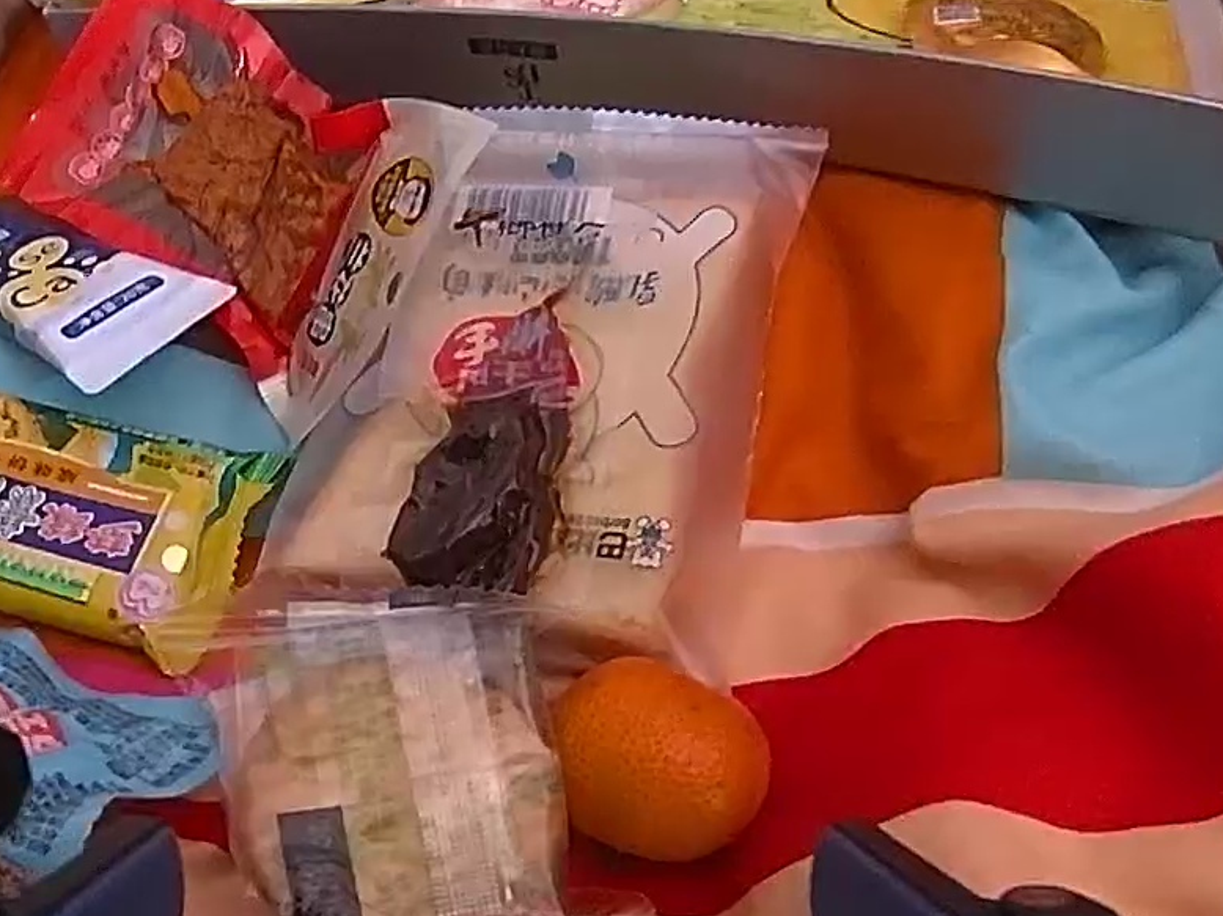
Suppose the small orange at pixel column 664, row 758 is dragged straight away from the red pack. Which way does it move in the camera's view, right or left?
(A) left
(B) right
(B) right
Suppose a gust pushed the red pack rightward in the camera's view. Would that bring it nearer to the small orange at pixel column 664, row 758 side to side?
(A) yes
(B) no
(A) yes
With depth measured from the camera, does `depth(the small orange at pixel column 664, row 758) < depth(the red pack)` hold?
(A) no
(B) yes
(B) yes
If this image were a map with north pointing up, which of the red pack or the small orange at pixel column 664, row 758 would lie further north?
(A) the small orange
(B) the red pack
(B) the red pack
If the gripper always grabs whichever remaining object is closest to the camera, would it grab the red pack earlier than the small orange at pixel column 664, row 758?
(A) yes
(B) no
(B) no
